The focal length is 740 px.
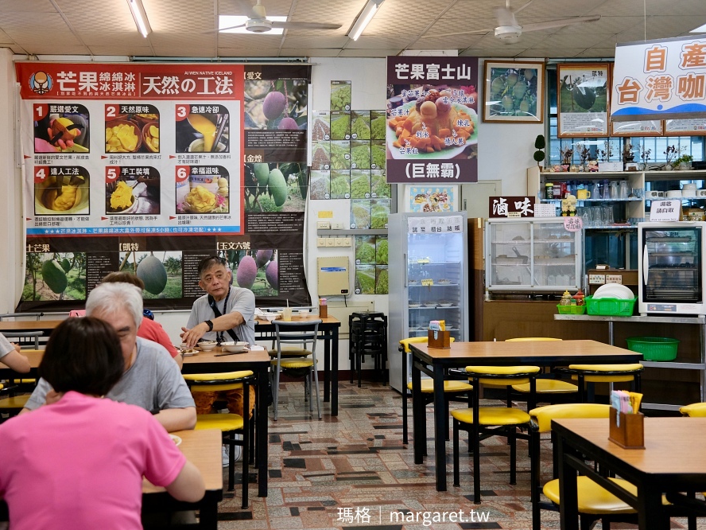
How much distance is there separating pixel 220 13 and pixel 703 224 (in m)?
4.74

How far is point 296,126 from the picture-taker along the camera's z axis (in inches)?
333

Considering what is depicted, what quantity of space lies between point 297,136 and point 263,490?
486 centimetres

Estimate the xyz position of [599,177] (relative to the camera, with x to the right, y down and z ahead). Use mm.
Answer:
(2920, -1040, 8864)

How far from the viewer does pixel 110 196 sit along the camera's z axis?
819cm

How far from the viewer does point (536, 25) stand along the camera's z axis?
6274 mm

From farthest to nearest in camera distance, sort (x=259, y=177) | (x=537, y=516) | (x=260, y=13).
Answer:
(x=259, y=177) → (x=260, y=13) → (x=537, y=516)

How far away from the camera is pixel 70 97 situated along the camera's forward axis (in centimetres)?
814

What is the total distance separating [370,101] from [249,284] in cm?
253

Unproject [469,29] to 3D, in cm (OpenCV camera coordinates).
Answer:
(120, -241, 766)

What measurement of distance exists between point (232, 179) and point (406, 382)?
145 inches

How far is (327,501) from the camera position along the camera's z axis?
4.42m

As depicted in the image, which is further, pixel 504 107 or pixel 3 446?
pixel 504 107

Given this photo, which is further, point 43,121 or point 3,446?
point 43,121

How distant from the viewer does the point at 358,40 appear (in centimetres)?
792

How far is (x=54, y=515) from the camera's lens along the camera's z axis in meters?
1.62

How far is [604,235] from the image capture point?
886 centimetres

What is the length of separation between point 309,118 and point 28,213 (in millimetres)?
3271

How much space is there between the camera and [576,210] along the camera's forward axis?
316 inches

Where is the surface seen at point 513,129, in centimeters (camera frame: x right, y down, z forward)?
(191, -161, 885)

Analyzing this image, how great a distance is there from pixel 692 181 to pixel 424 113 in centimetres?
344

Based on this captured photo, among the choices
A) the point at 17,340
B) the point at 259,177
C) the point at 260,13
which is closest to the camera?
the point at 260,13

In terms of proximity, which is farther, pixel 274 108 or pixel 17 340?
pixel 274 108
